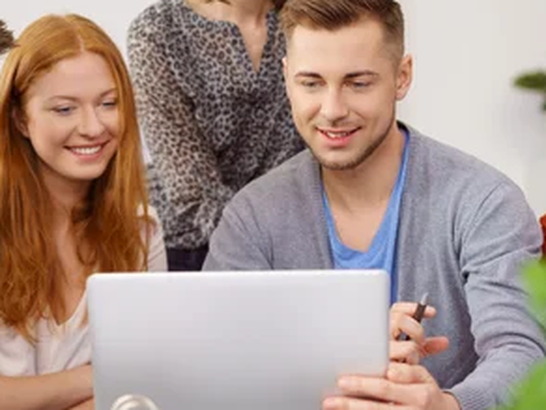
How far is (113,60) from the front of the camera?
7.86 feet

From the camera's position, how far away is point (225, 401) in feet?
5.00

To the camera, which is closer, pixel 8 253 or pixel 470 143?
pixel 8 253

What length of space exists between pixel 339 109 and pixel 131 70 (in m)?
0.82

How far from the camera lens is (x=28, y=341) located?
2.31m

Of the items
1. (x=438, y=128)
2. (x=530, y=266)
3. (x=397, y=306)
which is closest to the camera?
(x=530, y=266)

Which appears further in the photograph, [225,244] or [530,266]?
[225,244]

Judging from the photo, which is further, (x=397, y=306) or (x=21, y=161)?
(x=21, y=161)

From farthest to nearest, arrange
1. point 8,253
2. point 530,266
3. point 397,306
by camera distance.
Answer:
point 8,253 > point 397,306 > point 530,266

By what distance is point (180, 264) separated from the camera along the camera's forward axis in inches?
111

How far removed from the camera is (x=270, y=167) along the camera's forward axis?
2.80 m

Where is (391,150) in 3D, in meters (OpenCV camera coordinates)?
(0.20, -0.09, 2.21)

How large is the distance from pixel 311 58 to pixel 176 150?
653mm

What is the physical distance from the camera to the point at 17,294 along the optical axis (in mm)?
2257

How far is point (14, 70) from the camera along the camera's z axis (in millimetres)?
2385

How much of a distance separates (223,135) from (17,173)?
1.82 feet

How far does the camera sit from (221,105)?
2.77m

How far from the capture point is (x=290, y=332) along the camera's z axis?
1510 mm

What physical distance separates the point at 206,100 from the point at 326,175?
0.62 meters

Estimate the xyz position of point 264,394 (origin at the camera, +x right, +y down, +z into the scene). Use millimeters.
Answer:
(-10, 222, 1526)

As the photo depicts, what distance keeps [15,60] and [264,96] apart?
608 millimetres

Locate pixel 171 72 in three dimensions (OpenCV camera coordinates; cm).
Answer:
(-22, -29, 278)

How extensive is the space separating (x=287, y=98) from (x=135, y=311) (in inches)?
52.7
